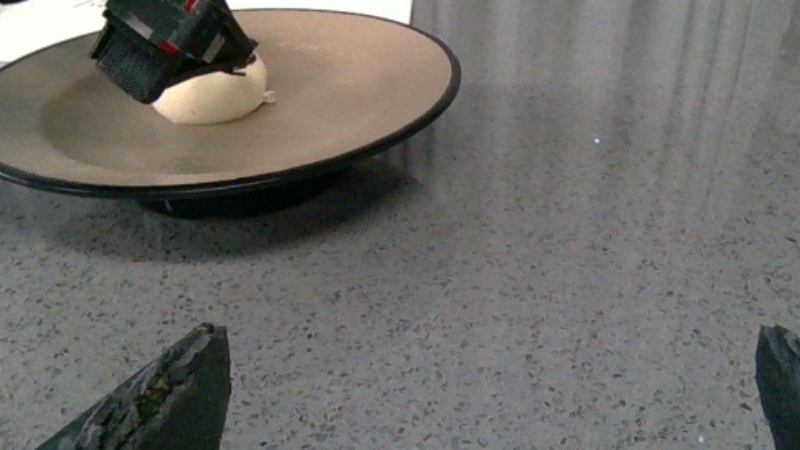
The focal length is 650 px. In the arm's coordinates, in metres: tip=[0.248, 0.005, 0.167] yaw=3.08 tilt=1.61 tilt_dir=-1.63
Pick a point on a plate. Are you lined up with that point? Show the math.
Plate: at (344, 77)
Spot straight below the gripper: below the image
Offset right in the image ≈ -0.055 m
Offset up in the image ≈ 0.272 m
Image right, in the arm's axes = (cos(yaw), sin(yaw)) = (cos(3.08), sin(3.08)) = (-0.998, 0.062)
Image up, in the arm's axes = (-sin(yaw), cos(yaw)) = (-0.062, -0.998)
Move = offset right × image right + offset up × image up = -0.055 × (-0.998, 0.062) + 0.272 × (-0.062, -0.998) = (0.038, -0.275) m
Target = tip + move = (0.248, 0.005) + (0.038, -0.275) = (0.286, -0.270) m
Length of the move = √(0.038² + (-0.275)²) = 0.278 m
Lined up (within 0.02 m)? 0.278 ≥ 0.02, so no
